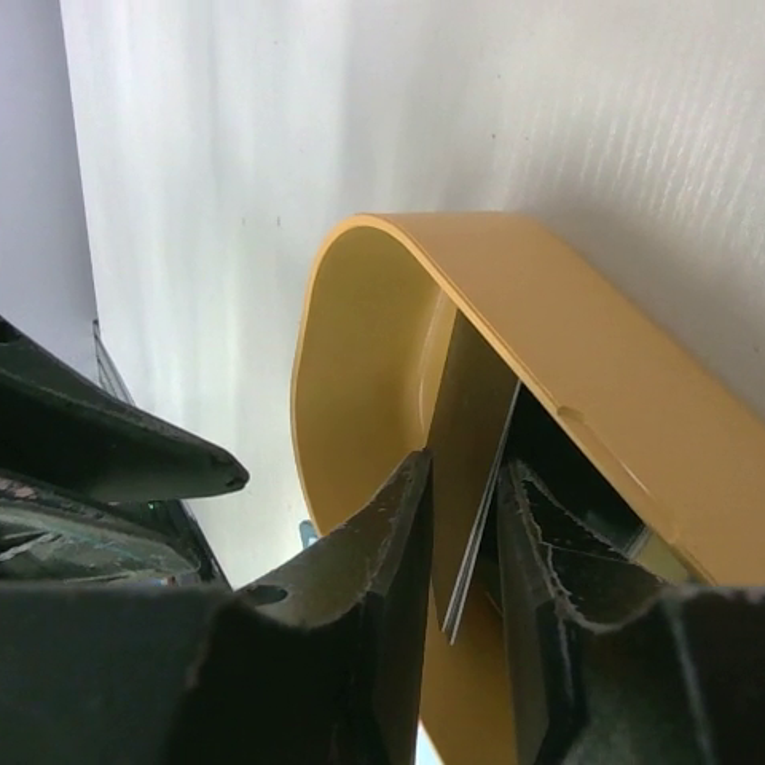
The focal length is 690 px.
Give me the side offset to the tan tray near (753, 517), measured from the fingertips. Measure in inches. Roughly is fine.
2 right

